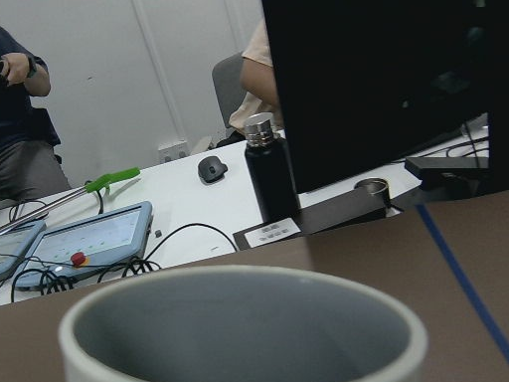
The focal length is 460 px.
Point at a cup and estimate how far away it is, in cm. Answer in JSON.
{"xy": [208, 371], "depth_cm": 14.7}
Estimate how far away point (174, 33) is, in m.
2.290
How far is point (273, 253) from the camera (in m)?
0.622
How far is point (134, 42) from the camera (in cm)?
231.5
